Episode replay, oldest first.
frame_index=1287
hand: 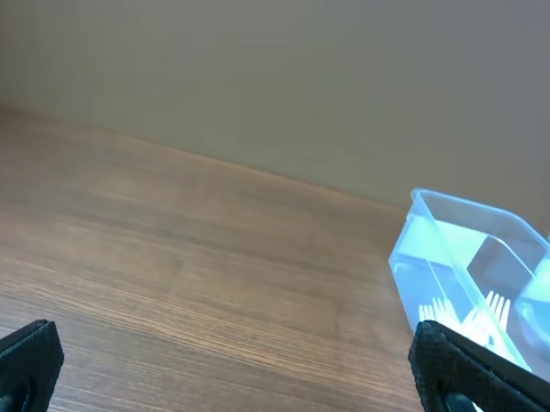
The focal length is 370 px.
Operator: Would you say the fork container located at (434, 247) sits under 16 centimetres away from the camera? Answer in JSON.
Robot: {"value": false}
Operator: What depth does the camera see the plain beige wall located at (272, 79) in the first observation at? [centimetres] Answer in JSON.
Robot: {"value_cm": 56.3}
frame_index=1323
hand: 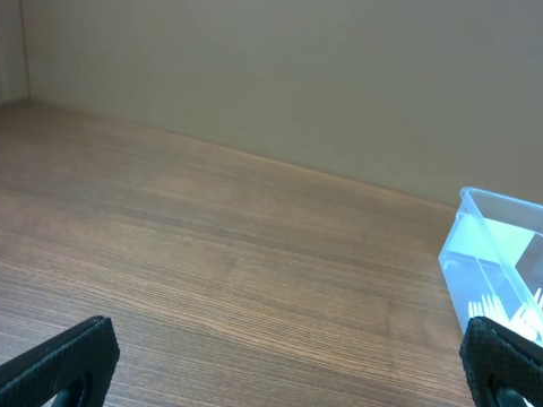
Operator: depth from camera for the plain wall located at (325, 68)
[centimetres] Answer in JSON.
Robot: {"value_cm": 55.0}
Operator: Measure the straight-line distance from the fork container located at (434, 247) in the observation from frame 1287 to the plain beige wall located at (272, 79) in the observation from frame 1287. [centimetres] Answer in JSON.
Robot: {"value_cm": 34.3}
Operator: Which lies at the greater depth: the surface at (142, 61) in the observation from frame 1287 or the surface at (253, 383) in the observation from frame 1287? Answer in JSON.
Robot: {"value": "surface at (142, 61) in the observation from frame 1287"}
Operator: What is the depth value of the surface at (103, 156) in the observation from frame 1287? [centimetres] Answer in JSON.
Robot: {"value_cm": 53.3}
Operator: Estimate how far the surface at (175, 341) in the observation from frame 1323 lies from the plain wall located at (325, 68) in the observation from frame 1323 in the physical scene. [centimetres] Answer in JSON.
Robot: {"value_cm": 43.4}
